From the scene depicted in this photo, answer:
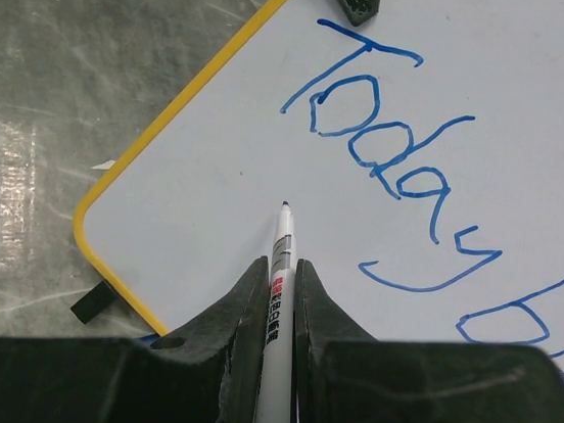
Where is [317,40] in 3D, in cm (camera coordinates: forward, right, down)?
(19.0, 1.7, -8.1)

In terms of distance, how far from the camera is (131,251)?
231mm

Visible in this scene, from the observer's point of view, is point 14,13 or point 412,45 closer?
point 412,45

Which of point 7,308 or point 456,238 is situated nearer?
point 456,238

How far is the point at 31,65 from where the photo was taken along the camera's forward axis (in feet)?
0.896

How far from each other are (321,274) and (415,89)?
0.342 feet

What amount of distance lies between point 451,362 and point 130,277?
229 millimetres

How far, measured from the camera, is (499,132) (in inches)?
7.31

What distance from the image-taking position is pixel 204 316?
0.311ft

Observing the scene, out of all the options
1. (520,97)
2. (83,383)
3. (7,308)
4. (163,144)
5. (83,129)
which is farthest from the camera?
(83,129)

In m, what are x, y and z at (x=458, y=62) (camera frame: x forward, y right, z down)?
(0.182, 0.081, -0.068)

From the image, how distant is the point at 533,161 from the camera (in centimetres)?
18.6

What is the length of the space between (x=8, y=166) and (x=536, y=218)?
0.995 ft

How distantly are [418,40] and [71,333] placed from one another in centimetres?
25.2

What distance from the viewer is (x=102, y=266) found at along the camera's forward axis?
0.776 feet

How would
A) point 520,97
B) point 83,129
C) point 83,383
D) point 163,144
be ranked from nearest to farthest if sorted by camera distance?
point 83,383, point 520,97, point 163,144, point 83,129

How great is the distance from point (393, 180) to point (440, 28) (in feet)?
0.236

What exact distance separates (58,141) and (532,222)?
0.935 feet

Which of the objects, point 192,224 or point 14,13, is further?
point 14,13

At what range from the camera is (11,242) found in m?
0.245

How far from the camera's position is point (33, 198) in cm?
25.5

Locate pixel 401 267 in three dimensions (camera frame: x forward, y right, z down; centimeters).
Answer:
(20.8, 6.2, 2.9)

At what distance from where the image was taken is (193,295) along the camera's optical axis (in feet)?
0.759
